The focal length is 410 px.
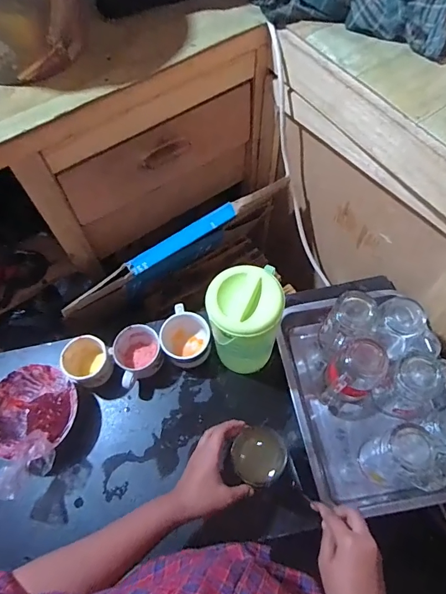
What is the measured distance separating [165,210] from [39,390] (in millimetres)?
462

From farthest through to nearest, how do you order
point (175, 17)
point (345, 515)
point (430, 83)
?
point (175, 17) > point (430, 83) > point (345, 515)

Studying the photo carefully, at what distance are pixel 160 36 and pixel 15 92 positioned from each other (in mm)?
258

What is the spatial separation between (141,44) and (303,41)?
0.882 feet

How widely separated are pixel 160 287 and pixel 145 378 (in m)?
0.262

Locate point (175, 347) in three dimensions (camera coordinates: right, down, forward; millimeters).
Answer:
(-86, 93, 739)

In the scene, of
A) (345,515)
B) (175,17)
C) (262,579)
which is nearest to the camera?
(262,579)

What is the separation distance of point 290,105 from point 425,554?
1.601 m

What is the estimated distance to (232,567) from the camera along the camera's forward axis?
381 millimetres

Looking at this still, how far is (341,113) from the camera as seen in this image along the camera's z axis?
26.36 inches

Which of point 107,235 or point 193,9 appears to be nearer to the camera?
point 193,9

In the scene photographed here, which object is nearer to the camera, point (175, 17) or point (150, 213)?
point (175, 17)

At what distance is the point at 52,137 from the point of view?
639 mm

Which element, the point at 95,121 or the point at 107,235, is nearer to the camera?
the point at 95,121

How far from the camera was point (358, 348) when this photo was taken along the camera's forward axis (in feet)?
2.054

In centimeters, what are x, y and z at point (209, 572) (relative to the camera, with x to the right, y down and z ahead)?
(-1.2, 24.5, 35.4)

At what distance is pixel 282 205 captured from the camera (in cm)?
104.3

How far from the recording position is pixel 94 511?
2.092ft

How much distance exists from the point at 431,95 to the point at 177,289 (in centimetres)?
62.1

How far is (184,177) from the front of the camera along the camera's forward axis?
34.13 inches

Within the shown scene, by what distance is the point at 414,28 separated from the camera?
63.9 centimetres

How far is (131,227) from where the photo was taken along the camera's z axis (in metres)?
0.901

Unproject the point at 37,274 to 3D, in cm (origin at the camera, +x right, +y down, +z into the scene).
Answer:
(-39.1, -4.8, 84.7)
